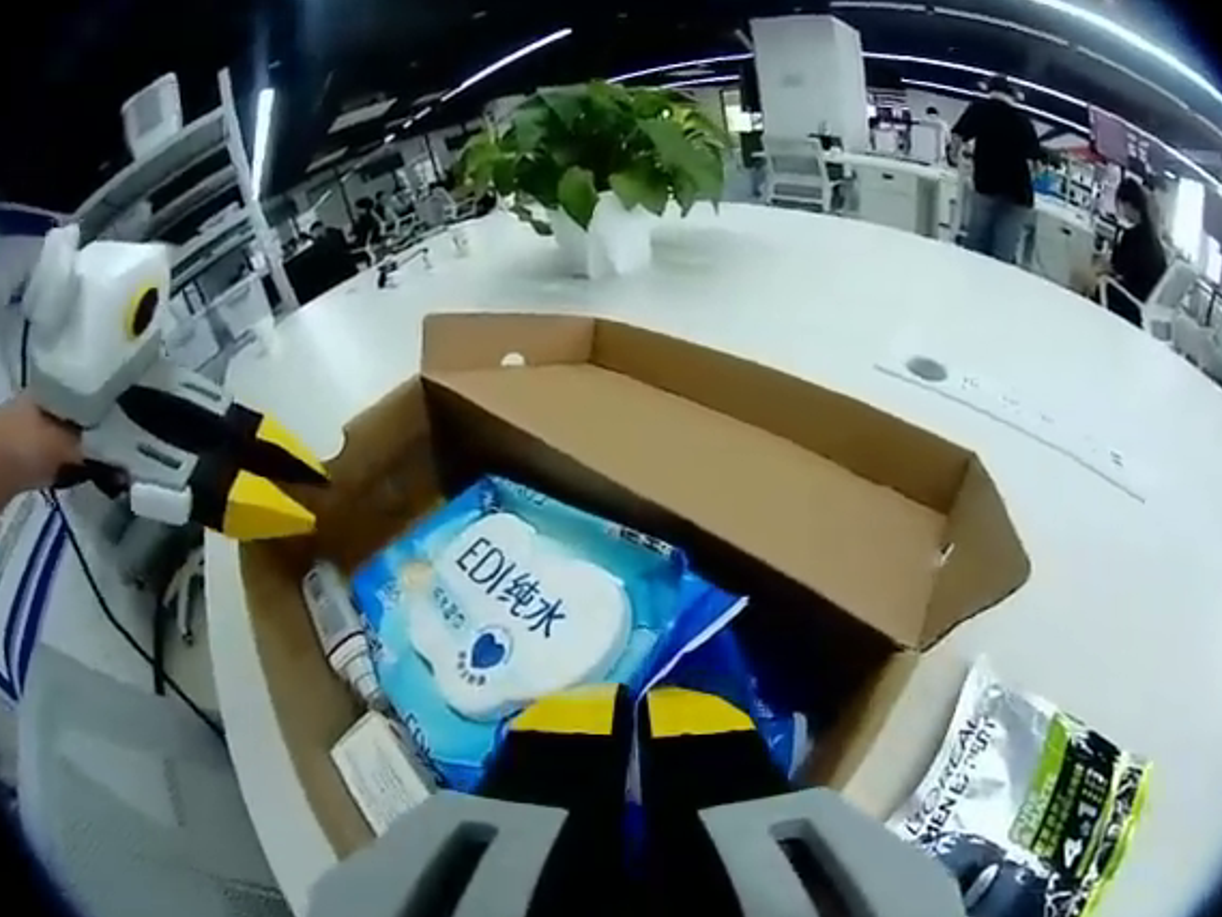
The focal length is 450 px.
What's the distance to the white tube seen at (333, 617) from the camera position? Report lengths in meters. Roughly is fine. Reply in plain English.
0.21 metres, roughly.
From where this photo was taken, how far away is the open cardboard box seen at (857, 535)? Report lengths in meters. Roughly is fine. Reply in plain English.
The open cardboard box seen at (857, 535) sits about 0.16 metres away.
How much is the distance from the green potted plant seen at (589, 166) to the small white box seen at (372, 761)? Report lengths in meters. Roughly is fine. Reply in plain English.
roughly 0.58 metres
